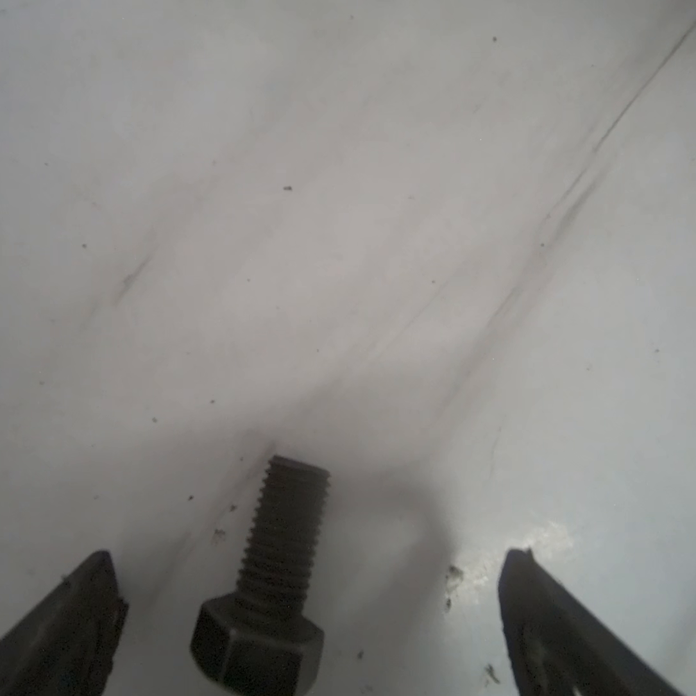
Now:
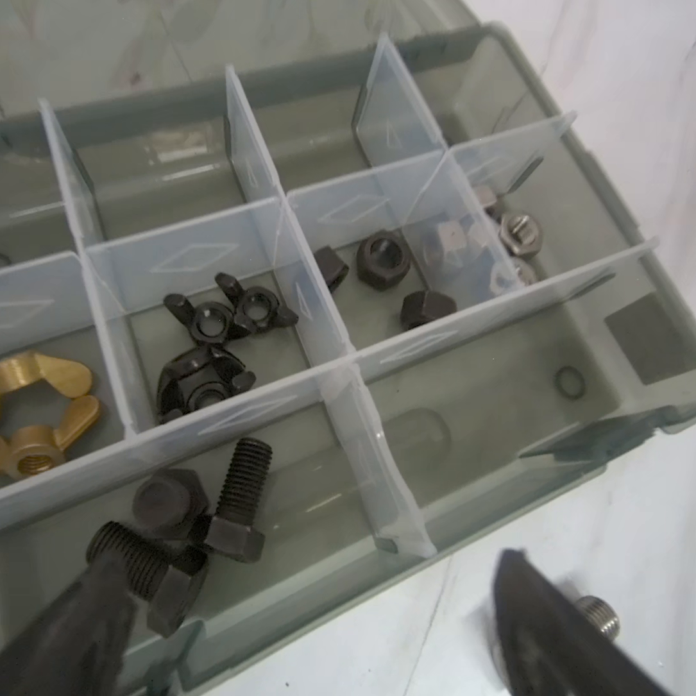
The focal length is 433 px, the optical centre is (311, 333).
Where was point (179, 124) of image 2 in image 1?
out of view
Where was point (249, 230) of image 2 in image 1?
out of view
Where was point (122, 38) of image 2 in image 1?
out of view
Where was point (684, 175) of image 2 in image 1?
out of view
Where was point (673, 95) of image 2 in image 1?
out of view
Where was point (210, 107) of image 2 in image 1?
out of view
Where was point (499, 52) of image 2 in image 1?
out of view
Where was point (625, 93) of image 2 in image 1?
out of view
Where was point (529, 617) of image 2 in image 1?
on the gripper
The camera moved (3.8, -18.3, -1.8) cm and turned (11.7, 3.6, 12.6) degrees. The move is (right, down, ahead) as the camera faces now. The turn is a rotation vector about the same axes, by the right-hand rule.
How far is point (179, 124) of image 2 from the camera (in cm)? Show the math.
Same point in image 1: out of view, so can't triangulate
Depth by eye: about 18.8 cm
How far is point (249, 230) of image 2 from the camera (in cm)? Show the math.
Same point in image 1: out of view, so can't triangulate
Depth by eye: about 16.4 cm
